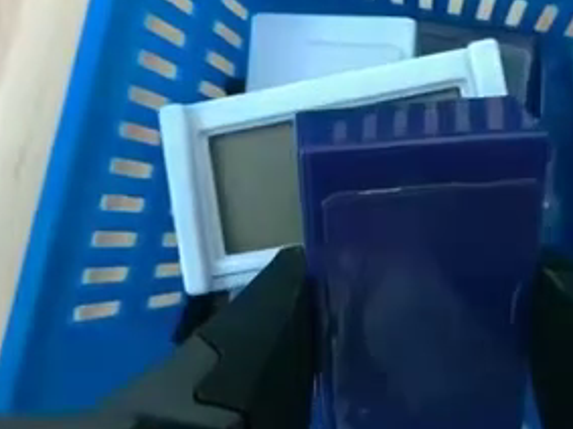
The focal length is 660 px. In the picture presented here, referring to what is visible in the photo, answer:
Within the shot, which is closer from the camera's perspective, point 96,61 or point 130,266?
point 96,61

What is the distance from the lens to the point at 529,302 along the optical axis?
9.1 centimetres

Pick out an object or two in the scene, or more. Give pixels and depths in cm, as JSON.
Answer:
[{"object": "dark purple block", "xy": [426, 266], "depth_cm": 9.0}, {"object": "blue tray", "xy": [114, 73], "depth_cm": 11.9}]

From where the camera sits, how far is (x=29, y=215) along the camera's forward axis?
0.180 m

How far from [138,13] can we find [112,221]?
0.039 meters

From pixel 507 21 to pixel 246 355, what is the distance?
0.362 feet

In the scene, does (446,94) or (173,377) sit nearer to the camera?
(173,377)

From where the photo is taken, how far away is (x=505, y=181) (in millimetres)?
85

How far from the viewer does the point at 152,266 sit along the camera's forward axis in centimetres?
14.2

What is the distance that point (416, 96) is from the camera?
0.112m

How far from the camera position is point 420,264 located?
3.56 inches

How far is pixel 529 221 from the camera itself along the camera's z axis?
0.087 metres

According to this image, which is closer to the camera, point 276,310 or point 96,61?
point 276,310

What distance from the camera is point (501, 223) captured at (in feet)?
0.286

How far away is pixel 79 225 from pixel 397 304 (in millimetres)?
60

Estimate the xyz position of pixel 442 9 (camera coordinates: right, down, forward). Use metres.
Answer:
(0.036, -0.048, 0.146)

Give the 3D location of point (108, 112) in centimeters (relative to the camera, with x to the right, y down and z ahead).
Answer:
(-3.1, -1.8, 12.0)
